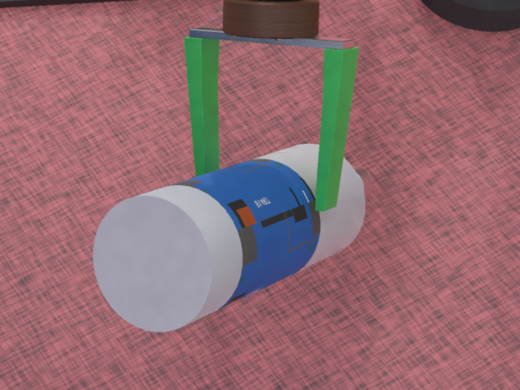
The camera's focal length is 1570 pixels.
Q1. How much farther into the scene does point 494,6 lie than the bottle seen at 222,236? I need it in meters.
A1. The difference in camera distance, point 494,6 minus the bottle seen at 222,236, is 0.42 m.

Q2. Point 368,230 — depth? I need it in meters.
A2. Point 368,230 is at a depth of 1.29 m.

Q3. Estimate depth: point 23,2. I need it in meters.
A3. The picture puts point 23,2 at a depth of 1.42 m.

